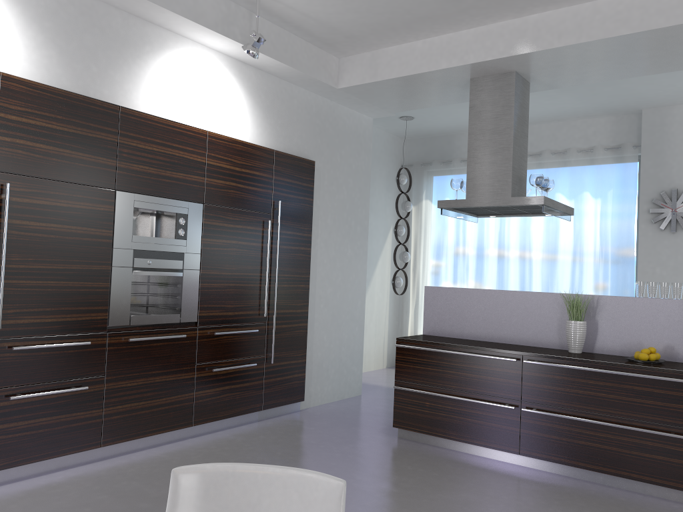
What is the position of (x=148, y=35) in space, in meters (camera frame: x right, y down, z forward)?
(-1.44, -1.65, 4.43)

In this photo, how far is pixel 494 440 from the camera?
451 centimetres

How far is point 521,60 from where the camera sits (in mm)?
4871

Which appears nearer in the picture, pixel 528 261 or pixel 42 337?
pixel 42 337

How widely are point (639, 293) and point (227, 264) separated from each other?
3.26 metres

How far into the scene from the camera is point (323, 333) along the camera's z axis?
6.20m

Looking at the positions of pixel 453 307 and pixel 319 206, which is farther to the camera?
pixel 319 206

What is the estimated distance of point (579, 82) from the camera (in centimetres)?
534

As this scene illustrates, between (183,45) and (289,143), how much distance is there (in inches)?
54.9

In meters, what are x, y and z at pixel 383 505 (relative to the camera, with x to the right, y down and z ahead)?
(0.25, 1.50, 3.55)

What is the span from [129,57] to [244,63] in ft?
3.84

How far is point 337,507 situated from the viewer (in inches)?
64.0

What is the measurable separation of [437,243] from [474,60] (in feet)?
13.0

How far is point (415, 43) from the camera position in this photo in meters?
5.32

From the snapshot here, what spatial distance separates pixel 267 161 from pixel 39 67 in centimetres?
208

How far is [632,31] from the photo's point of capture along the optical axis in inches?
168

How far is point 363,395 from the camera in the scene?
6.75m

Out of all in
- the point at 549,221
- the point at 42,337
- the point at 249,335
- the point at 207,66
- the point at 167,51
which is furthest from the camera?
the point at 549,221

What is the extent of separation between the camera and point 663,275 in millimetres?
6853

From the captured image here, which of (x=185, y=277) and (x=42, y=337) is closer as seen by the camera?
(x=42, y=337)

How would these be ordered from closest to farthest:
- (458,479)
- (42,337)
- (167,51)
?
(42,337) → (458,479) → (167,51)

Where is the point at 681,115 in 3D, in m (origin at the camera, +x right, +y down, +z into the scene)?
(3.92, -1.62, 6.83)

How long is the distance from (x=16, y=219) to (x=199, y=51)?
2.04 metres
